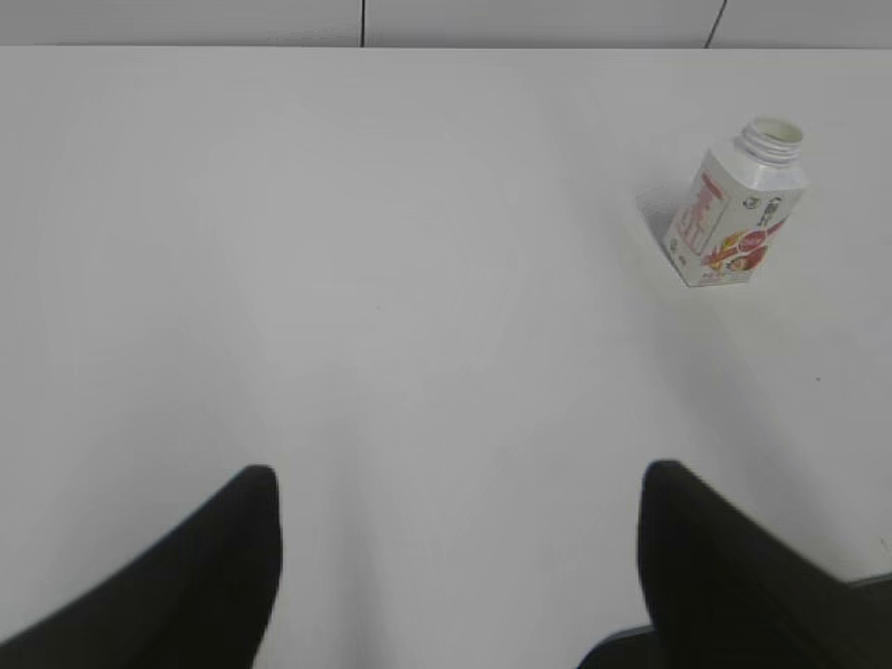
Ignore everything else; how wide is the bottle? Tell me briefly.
My estimate is 2.4 inches.

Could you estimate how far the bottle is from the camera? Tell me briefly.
16.5 inches or so.

